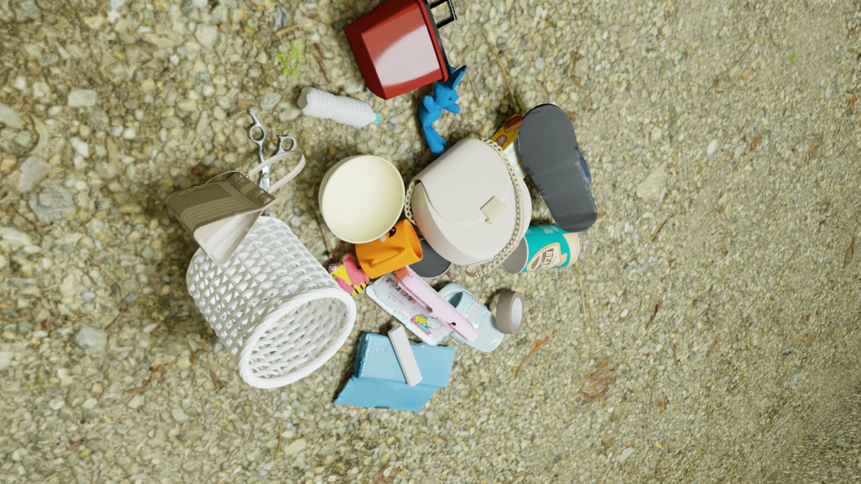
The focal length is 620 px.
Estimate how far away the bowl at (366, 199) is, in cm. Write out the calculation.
Endpoints: (361, 155), (361, 243)
Real span ≈ 14.9 cm
Apparent span = 243 − 155 = 88 px
Depth = focal length × real span ÷ apparent span = 620 × 14.9 ÷ 88 = 105.0 cm
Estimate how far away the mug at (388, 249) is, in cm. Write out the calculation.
Endpoints: (357, 260), (418, 237)
Real span ≈ 11.4 cm
Apparent span = √((418 − 357)² + (260 − 237)²) = 65 px
Depth = focal length × real span ÷ apparent span = 620 × 11.4 ÷ 65 = 108.7 cm
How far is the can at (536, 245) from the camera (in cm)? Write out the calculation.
Endpoints: (503, 262), (579, 252)
Real span ≈ 16.2 cm
Apparent span = √((579 − 503)² + (262 − 252)²) = 77 px
Depth = focal length × real span ÷ apparent span = 620 × 16.2 ÷ 77 = 130.4 cm
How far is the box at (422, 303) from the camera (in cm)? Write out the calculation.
Endpoints: (389, 273), (470, 342)
Real span ≈ 20.1 cm
Apparent span = √((470 − 389)² + (342 − 273)²) = 106 px
Depth = focal length × real span ÷ apparent span = 620 × 20.1 ÷ 106 = 117.6 cm
